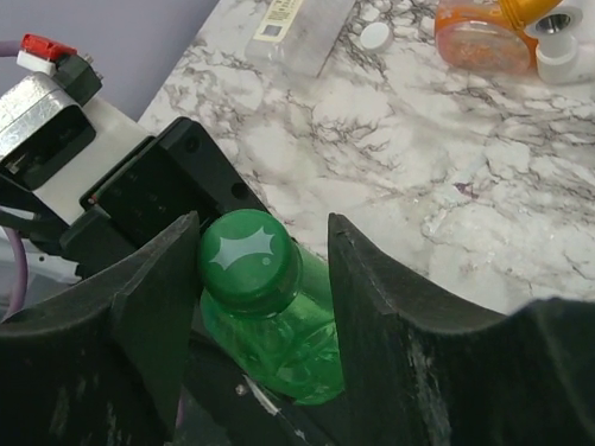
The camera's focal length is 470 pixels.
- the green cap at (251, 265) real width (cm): 2.9
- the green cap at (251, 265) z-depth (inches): 5.2
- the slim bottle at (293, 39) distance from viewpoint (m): 0.569
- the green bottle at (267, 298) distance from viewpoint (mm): 131
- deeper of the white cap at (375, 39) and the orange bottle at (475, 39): white cap
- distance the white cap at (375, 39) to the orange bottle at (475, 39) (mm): 145
